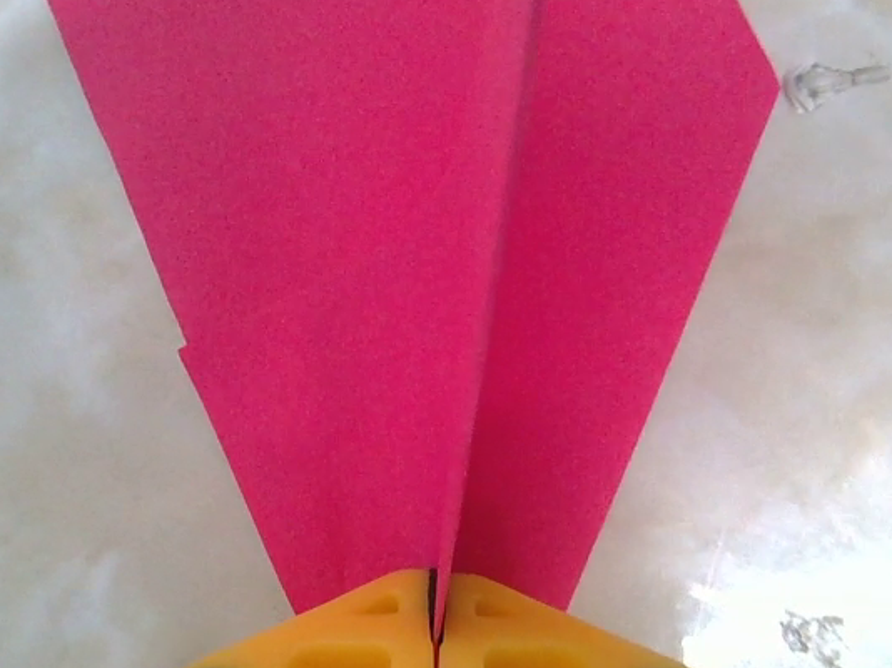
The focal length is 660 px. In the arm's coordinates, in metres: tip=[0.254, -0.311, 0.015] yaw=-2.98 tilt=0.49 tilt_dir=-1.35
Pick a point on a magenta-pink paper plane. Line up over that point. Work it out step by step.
Magenta-pink paper plane: at (411, 246)
Spot straight below the gripper: (439, 600)
Gap right in the image ≈ -0.005 m
Gap up in the image ≈ 0.051 m
Image right, in the arm's axes = (cos(yaw), sin(yaw)) = (cos(-2.98), sin(-2.98)) = (-0.987, -0.161)
Image up, in the arm's axes = (-sin(yaw), cos(yaw)) = (0.161, -0.987)
Move = gap right · image right + gap up · image up = -0.005 · (-0.987, -0.161) + 0.051 · (0.161, -0.987) = (0.013, -0.050) m
Target = tip + move = (0.254, -0.311) + (0.013, -0.050) = (0.267, -0.361) m
Distance to move = √(0.013² + (-0.050)²) = 0.052 m
Lined up already (within 0.02 m)? 0.052 ≥ 0.02, so no
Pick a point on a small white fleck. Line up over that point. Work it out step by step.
Small white fleck: at (834, 82)
Spot straight below the gripper: (439, 600)
Gap right in the image ≈ 0.056 m
Gap up in the image ≈ 0.075 m
Image right, in the arm's axes = (cos(yaw), sin(yaw)) = (cos(-2.98), sin(-2.98)) = (-0.987, -0.161)
Image up, in the arm's axes = (-sin(yaw), cos(yaw)) = (0.161, -0.987)
Move = gap right · image right + gap up · image up = 0.056 · (-0.987, -0.161) + 0.075 · (0.161, -0.987) = (-0.043, -0.083) m
Target = tip + move = (0.254, -0.311) + (-0.043, -0.083) = (0.211, -0.394) m
Distance to move = √((-0.043)² + (-0.083)²) = 0.093 m
Lined up already (within 0.02 m)? 0.093 ≥ 0.02, so no
